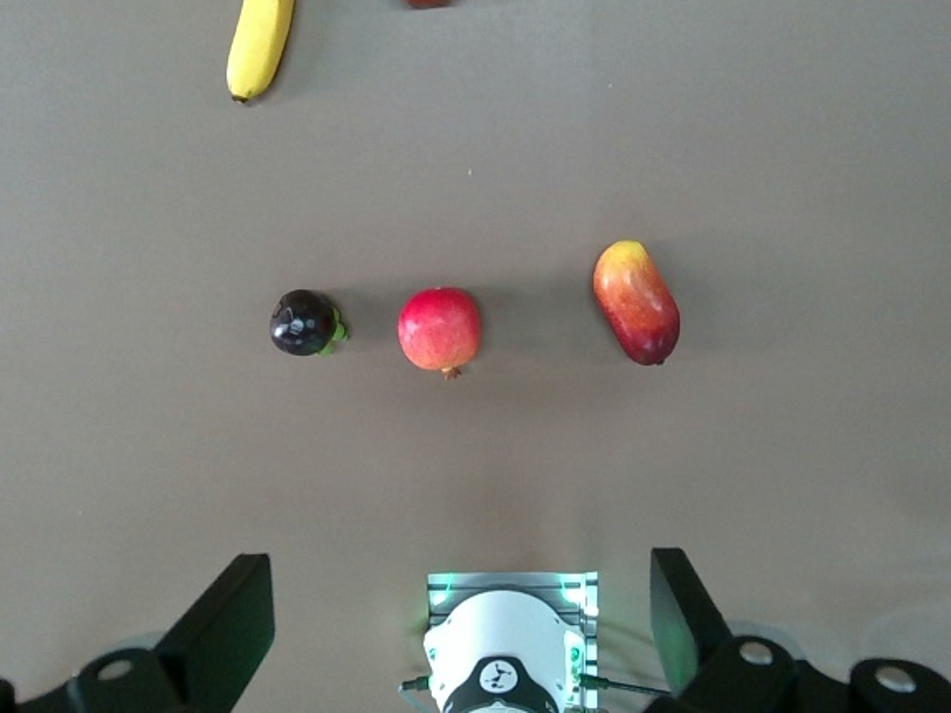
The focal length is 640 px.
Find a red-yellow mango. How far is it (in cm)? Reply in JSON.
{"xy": [635, 300], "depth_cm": 56.6}
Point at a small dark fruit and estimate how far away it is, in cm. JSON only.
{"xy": [306, 323], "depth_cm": 58.7}
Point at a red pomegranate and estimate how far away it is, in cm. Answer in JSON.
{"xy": [440, 328], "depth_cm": 57.7}
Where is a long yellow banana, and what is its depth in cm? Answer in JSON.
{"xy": [267, 2], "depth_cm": 52.5}
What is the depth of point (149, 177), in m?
0.602
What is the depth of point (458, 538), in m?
0.726
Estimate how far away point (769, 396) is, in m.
0.660
